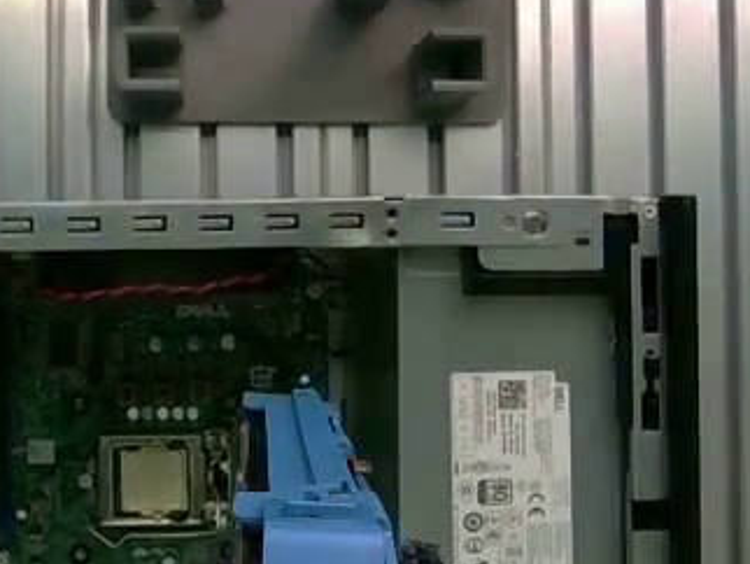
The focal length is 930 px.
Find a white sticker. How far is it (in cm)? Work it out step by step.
Location: (511, 416)
Edges: (454, 483), (570, 481)
Apparent size = √((570 − 454)² + (483 − 481)²) = 116 px
Actual size ≈ 4.1 cm
Distance = focal length × actual size / apparent size = 930 × 4.1 / 116 = 32.9 cm
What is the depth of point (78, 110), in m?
0.475
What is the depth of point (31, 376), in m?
0.459
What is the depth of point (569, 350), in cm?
32.5
